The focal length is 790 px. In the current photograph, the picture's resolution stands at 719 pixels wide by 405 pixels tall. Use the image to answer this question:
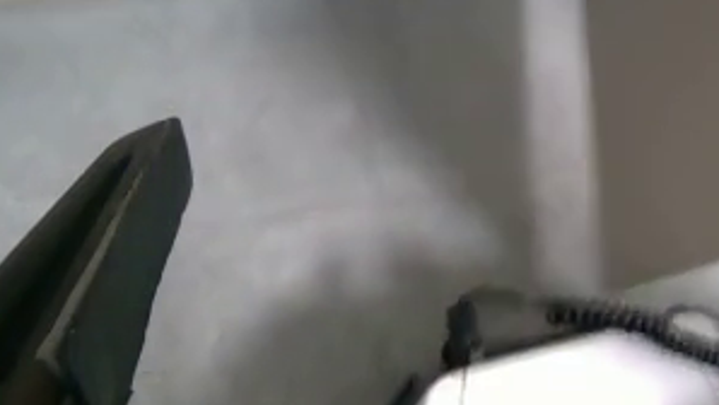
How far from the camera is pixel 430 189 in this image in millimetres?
856

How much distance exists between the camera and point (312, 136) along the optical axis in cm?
85.5

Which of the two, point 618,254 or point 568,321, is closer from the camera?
point 568,321

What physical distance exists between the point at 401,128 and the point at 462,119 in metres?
0.07

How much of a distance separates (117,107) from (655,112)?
55.2 cm

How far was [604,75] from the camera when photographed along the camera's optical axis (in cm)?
85.9

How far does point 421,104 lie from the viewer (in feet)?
2.89

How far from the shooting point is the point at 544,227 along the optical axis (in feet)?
2.83

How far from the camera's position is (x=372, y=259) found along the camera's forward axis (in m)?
0.83

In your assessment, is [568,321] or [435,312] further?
[435,312]

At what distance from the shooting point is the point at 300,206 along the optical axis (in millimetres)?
832

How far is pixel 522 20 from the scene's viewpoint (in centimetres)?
92.3

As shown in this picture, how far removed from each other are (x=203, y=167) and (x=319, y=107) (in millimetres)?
141

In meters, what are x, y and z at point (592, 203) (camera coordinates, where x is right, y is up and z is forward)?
(0.264, -0.001, 0.879)

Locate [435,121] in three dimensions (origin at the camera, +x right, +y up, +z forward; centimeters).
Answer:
(8.5, 9.0, 87.8)

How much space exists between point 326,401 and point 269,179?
0.23m

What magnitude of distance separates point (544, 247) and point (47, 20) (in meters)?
0.58

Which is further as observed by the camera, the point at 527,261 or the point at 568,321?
the point at 527,261

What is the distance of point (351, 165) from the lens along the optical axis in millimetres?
852

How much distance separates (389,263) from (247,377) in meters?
0.18

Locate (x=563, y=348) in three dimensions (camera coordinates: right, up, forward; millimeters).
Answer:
(152, -109, 582)
